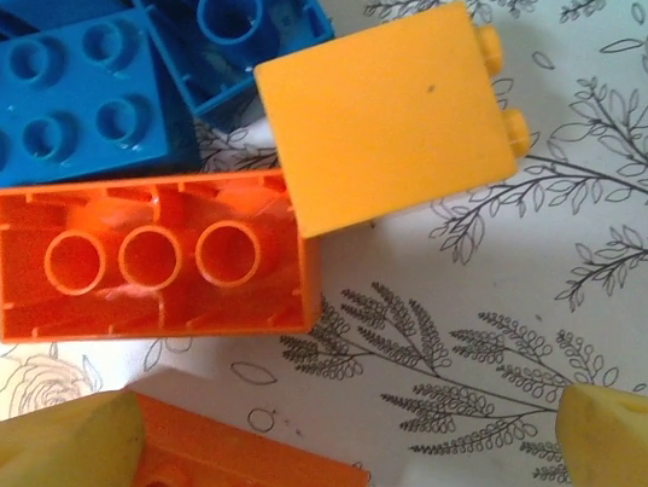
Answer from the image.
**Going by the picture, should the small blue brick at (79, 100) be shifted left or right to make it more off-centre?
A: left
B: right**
A

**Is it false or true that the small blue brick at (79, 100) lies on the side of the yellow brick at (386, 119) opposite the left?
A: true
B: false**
B

